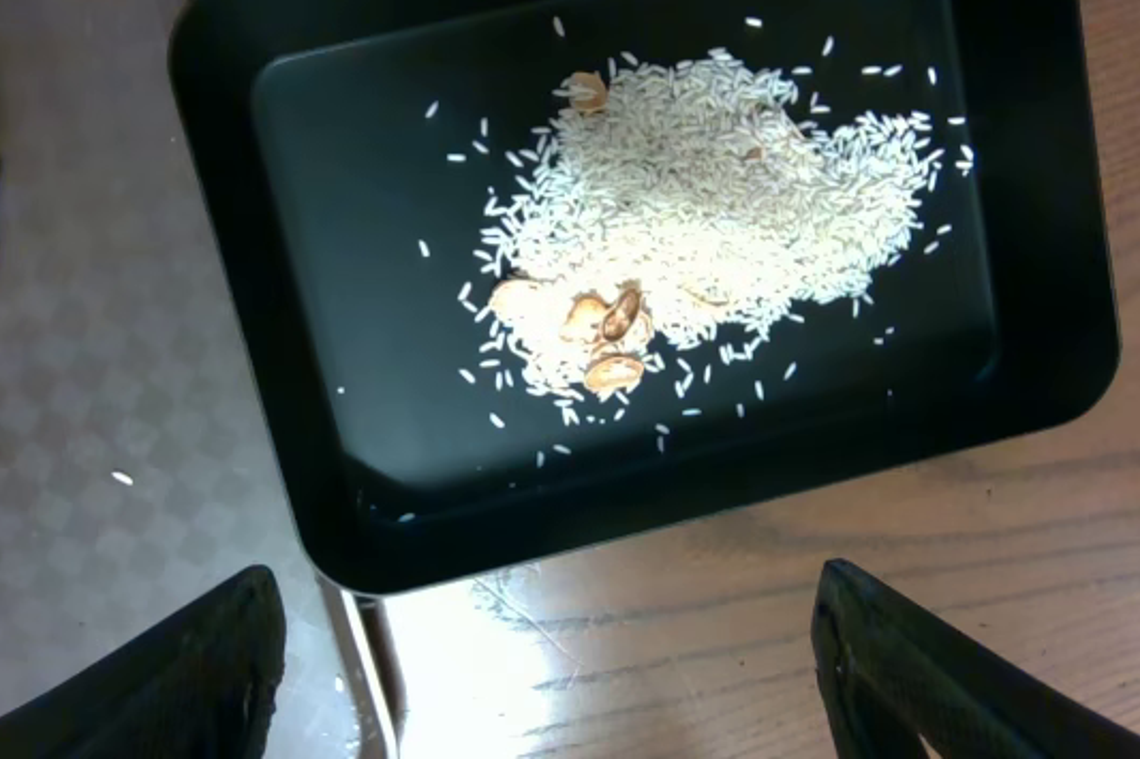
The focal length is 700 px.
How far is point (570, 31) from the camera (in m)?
0.238
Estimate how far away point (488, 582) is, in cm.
25.9
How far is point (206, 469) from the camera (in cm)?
24.4
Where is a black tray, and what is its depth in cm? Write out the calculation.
Position in the image: (285, 244)
Edges: (234, 299), (1101, 193)
Size in the image = sqrt((1101 - 234)^2 + (299 - 193)^2) = 873 px
Physical size ≈ 28.0 cm
Depth = focal length * physical size / size in the image = 700 * 28.0 / 873 = 22.5 cm
